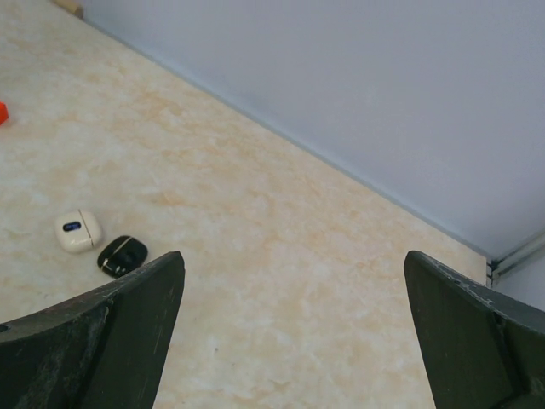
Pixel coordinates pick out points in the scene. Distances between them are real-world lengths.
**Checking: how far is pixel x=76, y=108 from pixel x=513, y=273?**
82.7 centimetres

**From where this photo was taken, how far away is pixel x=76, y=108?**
58.8 centimetres

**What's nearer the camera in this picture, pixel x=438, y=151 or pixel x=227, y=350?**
pixel x=227, y=350

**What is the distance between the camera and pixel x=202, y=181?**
57.9 centimetres

